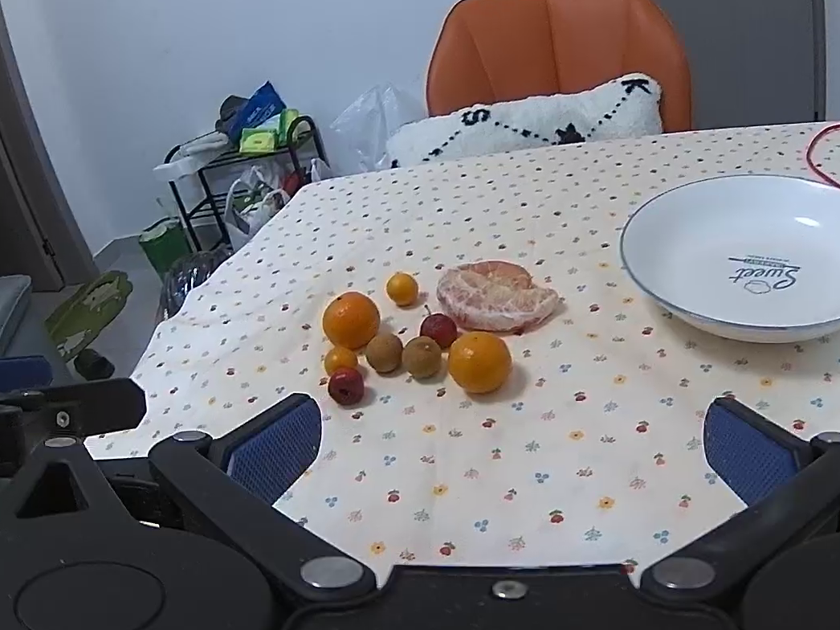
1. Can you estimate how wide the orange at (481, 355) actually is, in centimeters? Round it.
Around 4 cm
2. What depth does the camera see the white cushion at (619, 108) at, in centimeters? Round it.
Around 99 cm
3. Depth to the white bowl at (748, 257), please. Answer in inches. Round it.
Around 17 in
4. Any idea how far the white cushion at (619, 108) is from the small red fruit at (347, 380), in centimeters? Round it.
Around 76 cm
